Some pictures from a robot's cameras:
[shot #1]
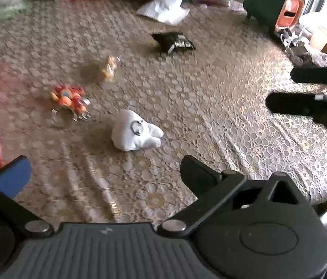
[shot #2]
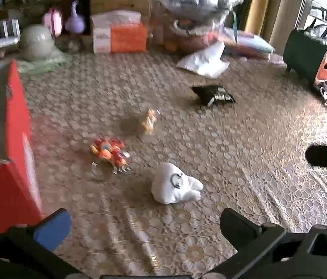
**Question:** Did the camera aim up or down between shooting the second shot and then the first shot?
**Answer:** Down

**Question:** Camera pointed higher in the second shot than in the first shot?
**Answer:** Yes

